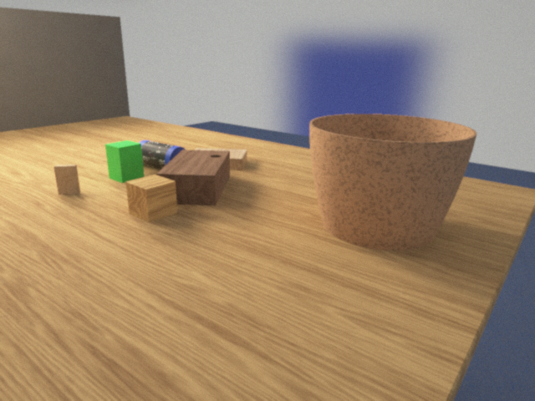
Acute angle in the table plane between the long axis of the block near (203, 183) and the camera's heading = 3°
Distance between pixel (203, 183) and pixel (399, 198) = 352 mm
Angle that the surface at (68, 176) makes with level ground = 90°
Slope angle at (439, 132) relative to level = 86°
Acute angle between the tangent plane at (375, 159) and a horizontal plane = 84°
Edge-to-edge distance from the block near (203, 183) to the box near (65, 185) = 169 mm
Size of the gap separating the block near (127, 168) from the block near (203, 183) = 81 mm
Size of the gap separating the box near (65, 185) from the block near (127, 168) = 87 mm
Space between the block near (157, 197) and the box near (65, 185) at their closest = 161 mm
